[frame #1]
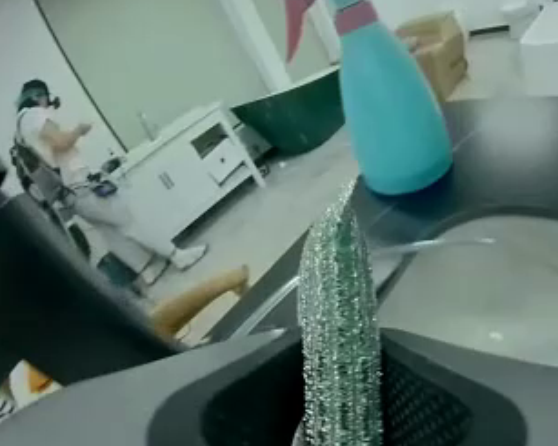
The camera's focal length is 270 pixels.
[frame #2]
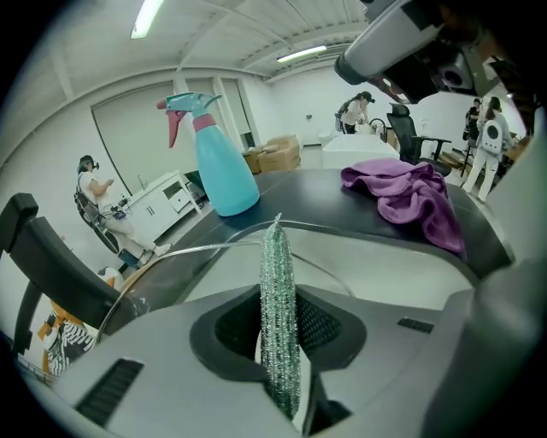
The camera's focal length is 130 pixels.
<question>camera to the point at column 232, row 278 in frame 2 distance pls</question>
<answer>13.1 cm</answer>
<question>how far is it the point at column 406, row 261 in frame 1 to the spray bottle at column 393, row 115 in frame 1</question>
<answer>10.1 cm</answer>
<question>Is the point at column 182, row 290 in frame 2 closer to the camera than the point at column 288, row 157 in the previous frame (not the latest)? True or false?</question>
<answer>true</answer>
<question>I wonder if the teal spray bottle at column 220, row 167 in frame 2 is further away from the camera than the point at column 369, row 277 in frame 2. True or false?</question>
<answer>true</answer>
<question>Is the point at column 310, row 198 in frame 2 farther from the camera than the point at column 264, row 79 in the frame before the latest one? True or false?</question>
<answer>false</answer>
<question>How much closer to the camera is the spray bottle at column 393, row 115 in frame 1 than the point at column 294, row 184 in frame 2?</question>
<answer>6.4 cm</answer>
